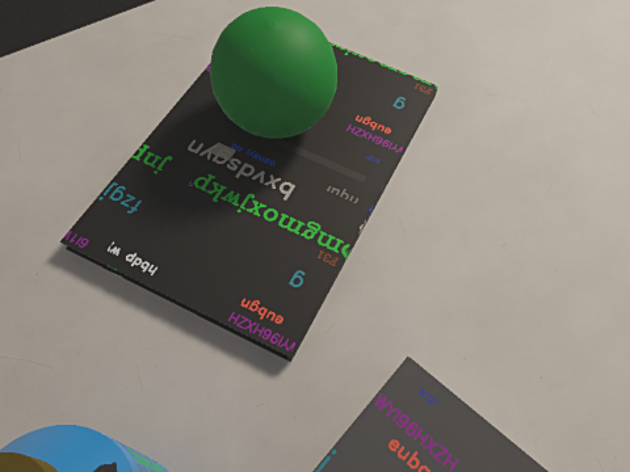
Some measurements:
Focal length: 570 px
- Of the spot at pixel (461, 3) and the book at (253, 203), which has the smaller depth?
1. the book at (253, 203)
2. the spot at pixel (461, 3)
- 1
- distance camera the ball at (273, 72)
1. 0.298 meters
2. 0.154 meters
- 1
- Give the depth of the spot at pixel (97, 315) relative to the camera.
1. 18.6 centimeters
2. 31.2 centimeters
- 2
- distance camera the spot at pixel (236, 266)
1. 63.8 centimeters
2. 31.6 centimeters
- 2
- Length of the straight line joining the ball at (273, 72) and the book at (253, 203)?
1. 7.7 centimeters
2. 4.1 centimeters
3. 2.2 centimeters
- 1
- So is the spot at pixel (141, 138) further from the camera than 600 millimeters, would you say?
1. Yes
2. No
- 2
